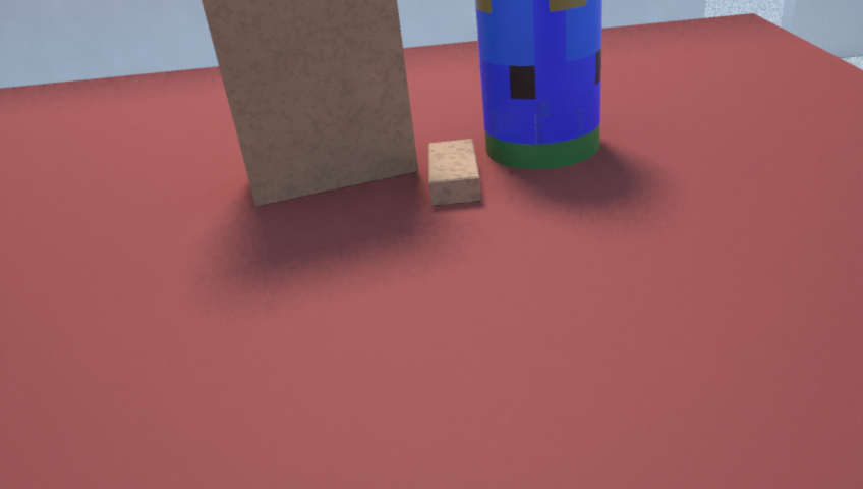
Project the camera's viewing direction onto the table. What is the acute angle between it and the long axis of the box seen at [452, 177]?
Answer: 3°
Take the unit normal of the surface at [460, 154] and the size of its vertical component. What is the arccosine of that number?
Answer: 0°
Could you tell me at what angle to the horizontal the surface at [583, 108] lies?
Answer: 90°
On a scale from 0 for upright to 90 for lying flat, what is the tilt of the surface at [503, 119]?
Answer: 0°
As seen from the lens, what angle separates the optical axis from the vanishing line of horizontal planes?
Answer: 29°
